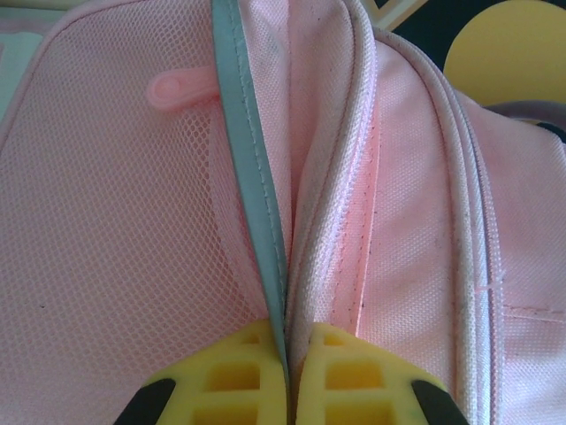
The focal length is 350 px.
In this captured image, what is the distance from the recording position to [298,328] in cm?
8.3

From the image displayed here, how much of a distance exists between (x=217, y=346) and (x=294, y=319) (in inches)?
0.73

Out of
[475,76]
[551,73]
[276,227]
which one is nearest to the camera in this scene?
[276,227]

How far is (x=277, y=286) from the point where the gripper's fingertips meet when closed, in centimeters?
1.9

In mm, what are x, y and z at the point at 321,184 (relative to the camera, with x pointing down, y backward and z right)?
(-8, -92, 10)

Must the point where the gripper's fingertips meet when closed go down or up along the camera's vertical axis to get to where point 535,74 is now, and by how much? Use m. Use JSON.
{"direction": "up", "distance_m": 0.225}

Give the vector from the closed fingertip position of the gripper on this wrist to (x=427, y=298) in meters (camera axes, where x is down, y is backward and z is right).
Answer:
(-0.007, -0.017, 0.045)

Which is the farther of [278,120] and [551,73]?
[551,73]

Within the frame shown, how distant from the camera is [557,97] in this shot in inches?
18.36

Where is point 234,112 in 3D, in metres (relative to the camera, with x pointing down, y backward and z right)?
(-0.028, -0.098, -0.013)

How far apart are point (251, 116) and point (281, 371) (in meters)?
0.066

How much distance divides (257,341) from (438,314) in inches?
2.46

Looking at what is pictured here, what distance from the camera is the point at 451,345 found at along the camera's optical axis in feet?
0.351

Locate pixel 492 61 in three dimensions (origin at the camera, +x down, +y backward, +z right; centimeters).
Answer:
(-22.2, -50.2, 30.6)

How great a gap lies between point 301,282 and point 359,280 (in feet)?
0.102

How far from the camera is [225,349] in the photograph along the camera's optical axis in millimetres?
75

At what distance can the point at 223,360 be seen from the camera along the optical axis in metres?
0.071

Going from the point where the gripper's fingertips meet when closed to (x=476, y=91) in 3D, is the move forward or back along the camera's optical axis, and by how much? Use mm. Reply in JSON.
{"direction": "forward", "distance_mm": 435}

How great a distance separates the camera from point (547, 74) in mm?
466

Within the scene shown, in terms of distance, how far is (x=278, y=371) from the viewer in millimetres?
67

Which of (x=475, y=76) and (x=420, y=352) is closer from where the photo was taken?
(x=420, y=352)

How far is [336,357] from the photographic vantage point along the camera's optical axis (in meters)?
0.072

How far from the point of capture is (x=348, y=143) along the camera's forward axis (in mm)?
93

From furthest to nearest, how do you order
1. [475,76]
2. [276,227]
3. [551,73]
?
[475,76] > [551,73] > [276,227]

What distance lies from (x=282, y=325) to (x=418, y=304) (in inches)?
1.98

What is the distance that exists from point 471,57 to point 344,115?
0.540 meters

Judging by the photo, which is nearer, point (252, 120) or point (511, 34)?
point (252, 120)
